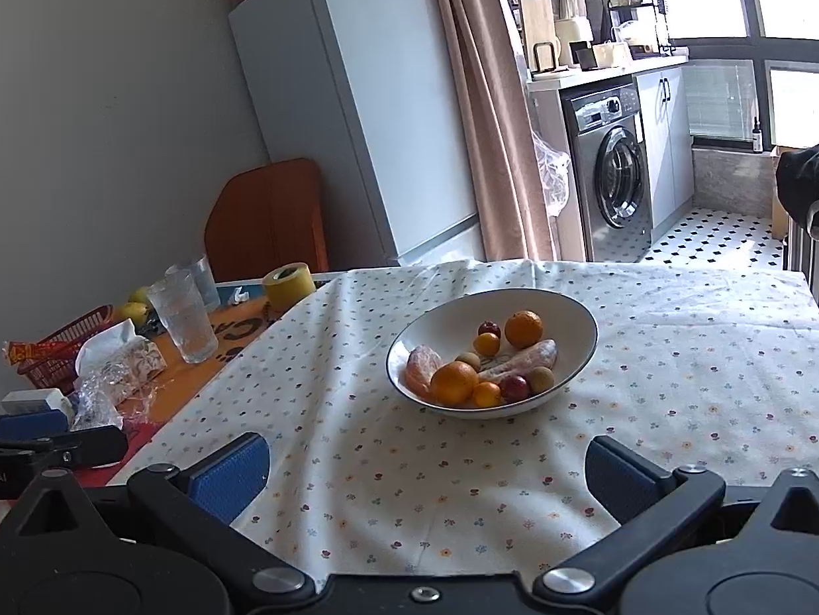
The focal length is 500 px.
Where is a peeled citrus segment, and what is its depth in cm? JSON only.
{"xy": [423, 361], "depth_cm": 47.6}
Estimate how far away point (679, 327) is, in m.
0.47
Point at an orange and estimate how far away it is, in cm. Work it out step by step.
Location: (452, 382)
Opposite edges: (440, 403), (465, 363)
Span in the image = √((465 − 440)² + (403 − 363)²) = 47 px
Actual span ≈ 4.2 cm
Distance from the camera = focal length × actual span / span in the image = 500 × 4.2 / 47 = 44.7 cm
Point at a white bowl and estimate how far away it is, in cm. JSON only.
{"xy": [445, 328], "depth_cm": 54.5}
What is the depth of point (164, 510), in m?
0.07
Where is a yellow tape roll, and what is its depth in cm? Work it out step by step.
Location: (290, 283)
Opposite edges: (268, 298), (309, 271)
Span in the image = √((309 − 268)² + (298 − 271)²) = 49 px
Actual span ≈ 7.9 cm
Distance from the camera = focal length × actual span / span in the image = 500 × 7.9 / 49 = 80.6 cm
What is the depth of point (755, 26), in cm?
182.7
